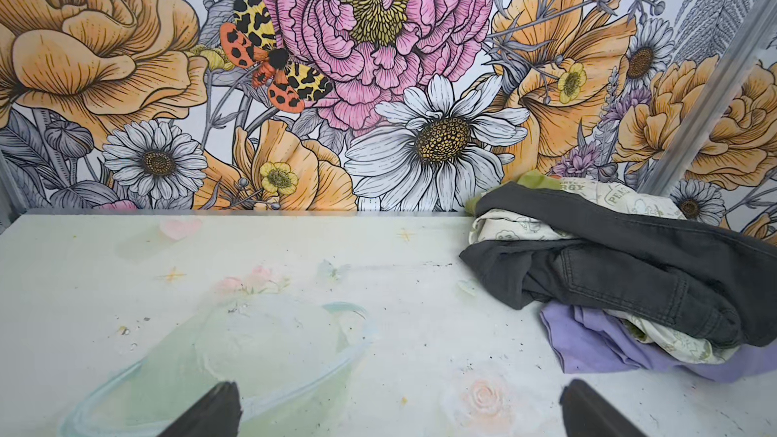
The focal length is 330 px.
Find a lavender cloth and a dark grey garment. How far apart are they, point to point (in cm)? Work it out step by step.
Lavender cloth: pixel (592, 343), depth ≈ 43.2 cm
Dark grey garment: pixel (697, 278), depth ≈ 40.1 cm
Offset across the image ≈ 13.9 cm
Depth offset = 43.2 - 40.1 = 3.1 cm
Total distance = √(offset across the image² + depth offset²) = √(13.9² + 3.1²) = 14.2 cm
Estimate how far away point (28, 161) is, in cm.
45.0
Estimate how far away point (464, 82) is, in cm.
55.1
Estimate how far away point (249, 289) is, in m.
0.410
